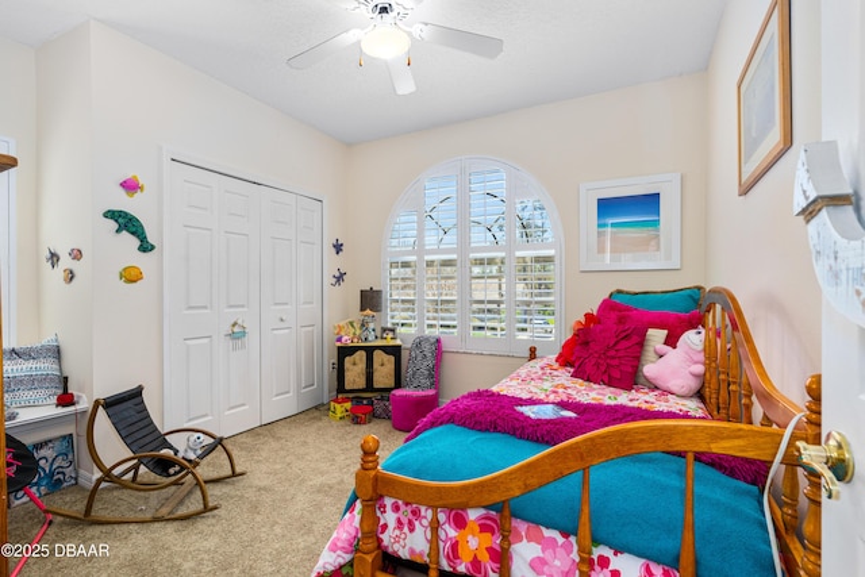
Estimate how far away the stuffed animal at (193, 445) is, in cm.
247.6
